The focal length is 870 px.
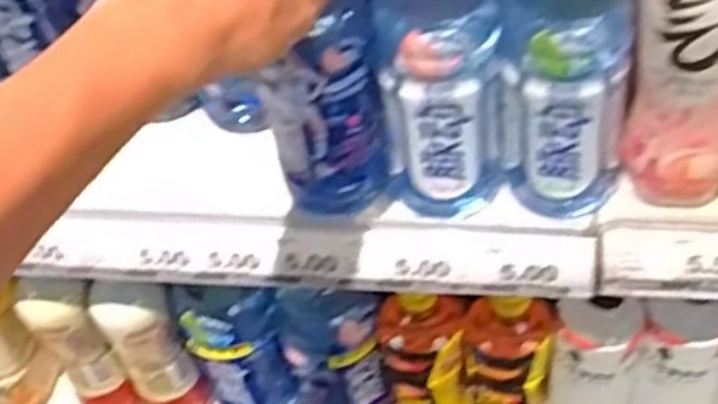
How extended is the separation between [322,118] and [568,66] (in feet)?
0.478

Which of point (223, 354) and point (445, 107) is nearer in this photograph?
point (445, 107)

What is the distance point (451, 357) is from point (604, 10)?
338 mm

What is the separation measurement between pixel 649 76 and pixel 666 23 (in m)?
0.043

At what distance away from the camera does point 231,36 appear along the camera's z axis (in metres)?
0.369

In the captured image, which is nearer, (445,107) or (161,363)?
(445,107)

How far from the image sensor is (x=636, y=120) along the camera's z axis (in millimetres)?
525

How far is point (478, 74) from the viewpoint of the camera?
0.485 metres

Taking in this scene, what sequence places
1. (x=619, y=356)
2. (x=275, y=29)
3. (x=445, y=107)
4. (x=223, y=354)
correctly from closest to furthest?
(x=275, y=29)
(x=445, y=107)
(x=619, y=356)
(x=223, y=354)

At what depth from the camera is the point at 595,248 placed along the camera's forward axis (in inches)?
21.26

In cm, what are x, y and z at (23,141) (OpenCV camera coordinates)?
(-11.0, -1.9, 29.5)

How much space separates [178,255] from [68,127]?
0.304 meters

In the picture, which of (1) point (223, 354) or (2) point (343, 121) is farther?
(1) point (223, 354)

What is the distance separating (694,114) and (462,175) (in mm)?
138

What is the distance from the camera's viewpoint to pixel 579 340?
2.163ft

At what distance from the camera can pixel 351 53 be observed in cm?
49.1

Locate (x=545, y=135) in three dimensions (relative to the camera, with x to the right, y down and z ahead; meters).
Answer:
(0.109, -0.038, 0.501)

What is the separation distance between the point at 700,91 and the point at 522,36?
102 millimetres

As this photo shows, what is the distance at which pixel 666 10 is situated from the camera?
1.454 ft

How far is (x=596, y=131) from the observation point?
19.57 inches

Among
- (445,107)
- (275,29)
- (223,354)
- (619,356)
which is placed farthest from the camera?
(223,354)

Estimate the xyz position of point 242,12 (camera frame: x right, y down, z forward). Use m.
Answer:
(-0.048, -0.078, 0.369)

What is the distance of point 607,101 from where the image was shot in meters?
0.485
